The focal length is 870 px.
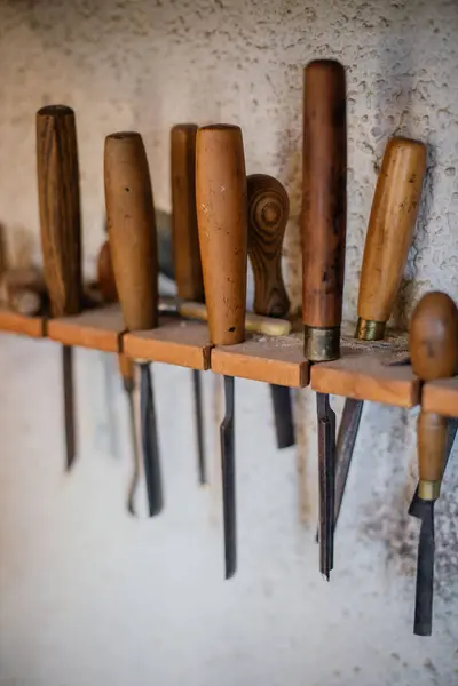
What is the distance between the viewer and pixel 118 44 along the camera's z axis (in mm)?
698

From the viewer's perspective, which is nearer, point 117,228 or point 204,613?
point 117,228

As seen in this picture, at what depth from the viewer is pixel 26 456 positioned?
2.86ft

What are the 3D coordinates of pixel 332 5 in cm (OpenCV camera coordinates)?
(7, -24, 61)

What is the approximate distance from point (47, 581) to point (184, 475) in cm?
22

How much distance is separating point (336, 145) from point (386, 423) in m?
0.25

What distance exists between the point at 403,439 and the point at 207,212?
24 cm

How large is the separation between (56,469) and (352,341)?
0.38m

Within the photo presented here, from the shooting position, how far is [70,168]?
652 millimetres

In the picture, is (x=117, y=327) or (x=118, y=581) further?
(x=118, y=581)

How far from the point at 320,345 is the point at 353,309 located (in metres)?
0.11

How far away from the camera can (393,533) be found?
69cm

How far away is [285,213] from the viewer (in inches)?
23.7

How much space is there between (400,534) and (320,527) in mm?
96

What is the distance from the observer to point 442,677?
70 centimetres

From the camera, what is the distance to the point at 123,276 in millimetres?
631

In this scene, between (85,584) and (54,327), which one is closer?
(54,327)

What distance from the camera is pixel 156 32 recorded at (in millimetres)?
680

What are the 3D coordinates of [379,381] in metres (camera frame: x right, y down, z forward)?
(0.09, 0.02, 0.55)

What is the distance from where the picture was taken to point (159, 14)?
67 cm

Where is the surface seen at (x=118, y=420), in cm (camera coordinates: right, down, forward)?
(-10, 7, 82)
